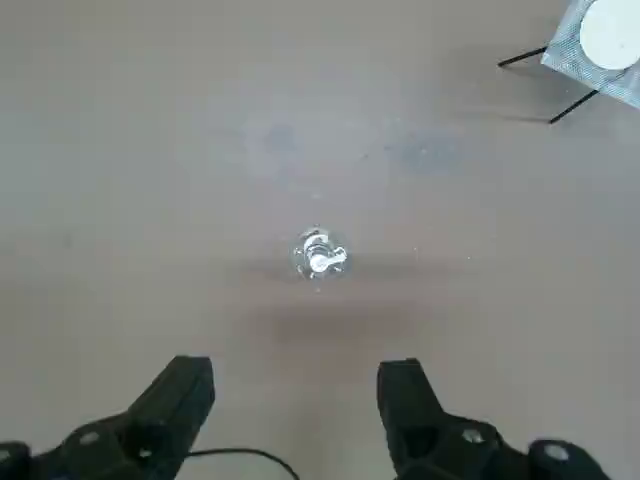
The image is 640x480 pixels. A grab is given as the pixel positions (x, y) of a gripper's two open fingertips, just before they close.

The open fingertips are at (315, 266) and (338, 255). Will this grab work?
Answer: No

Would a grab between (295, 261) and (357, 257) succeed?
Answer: Yes

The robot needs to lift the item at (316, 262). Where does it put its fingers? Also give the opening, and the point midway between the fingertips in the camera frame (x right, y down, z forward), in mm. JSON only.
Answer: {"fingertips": [[325, 246], [328, 275]], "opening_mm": 40, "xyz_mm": [5, 22, 507]}

